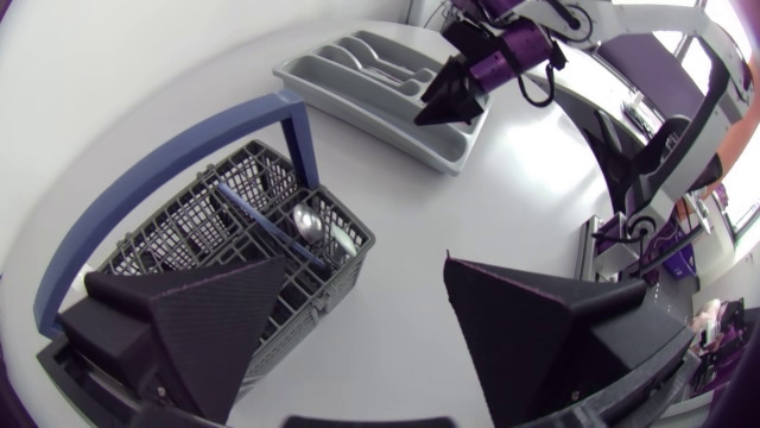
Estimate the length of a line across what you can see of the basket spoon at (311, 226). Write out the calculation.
Real size ≈ 3.0 cm
Edge pixels: (293, 208), (324, 240)
Size in pixels = √((324 − 293)² + (240 − 208)²) = 45 px
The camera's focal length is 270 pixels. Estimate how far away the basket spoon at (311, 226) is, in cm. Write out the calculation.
Distance from the camera = focal length × real size / size in pixels = 270 × 3.0 / 45 = 18.0 cm
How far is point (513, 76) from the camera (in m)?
0.255
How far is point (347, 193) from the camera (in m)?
0.356
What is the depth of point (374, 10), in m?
0.966
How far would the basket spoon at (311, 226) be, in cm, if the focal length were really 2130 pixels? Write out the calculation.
Distance from the camera = focal length × real size / size in pixels = 2130 × 3.0 / 45 = 142.0 cm
